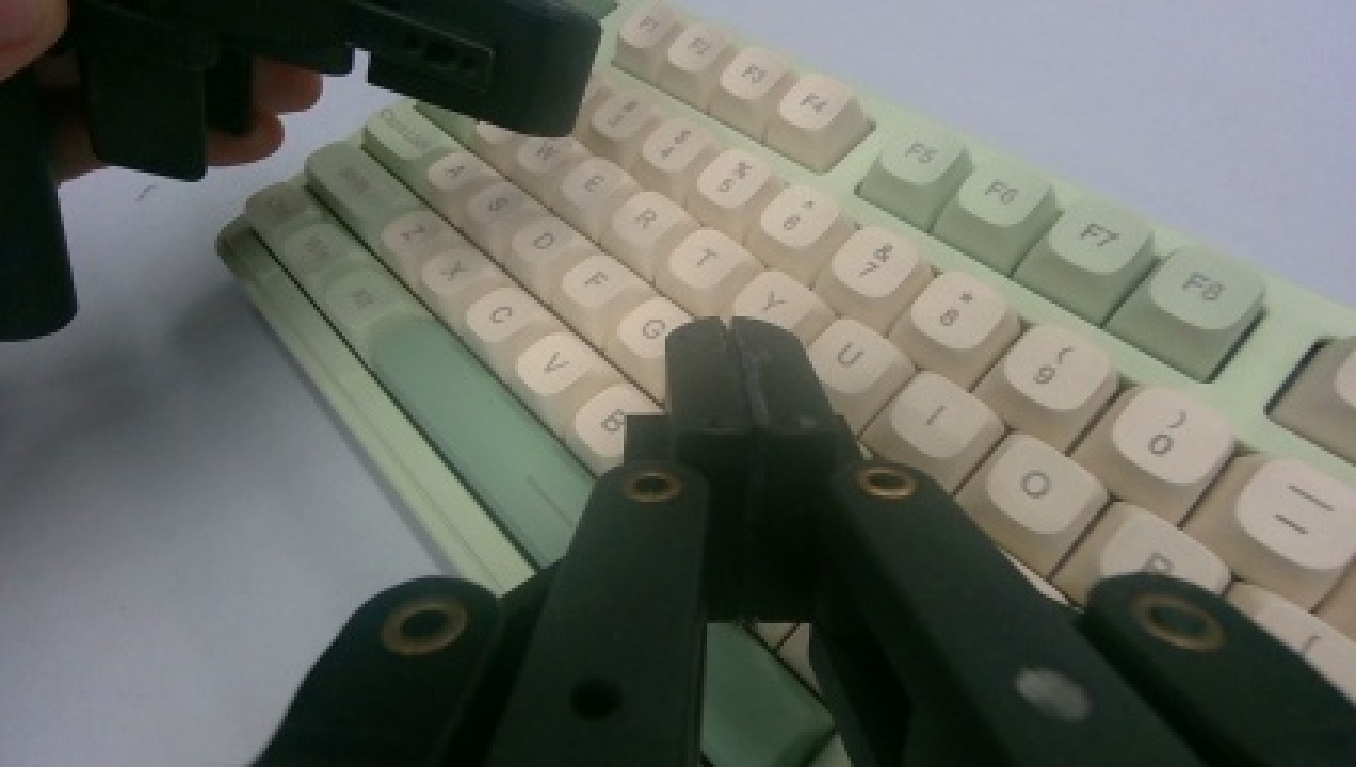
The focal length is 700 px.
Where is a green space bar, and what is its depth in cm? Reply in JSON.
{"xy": [465, 417], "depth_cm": 13.8}
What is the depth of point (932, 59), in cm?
22.2
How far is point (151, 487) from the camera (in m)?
0.17
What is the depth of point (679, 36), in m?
0.18
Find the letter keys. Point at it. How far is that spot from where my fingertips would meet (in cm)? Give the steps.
Where the fingertips would meet: pixel (731, 423), depth ≈ 11.2 cm
Letter keys: pixel (641, 254), depth ≈ 15.2 cm
Forward = object depth − fingertip depth = 15.2 − 11.2 = 4.0 cm
Right of the fingertips ≈ -1.7 cm
Down from the fingertips ≈ -3.5 cm
Total distance = √(forward² + right² + down²) = √(4.0² + (-1.7)² + (-3.5)²) = 5.6 cm
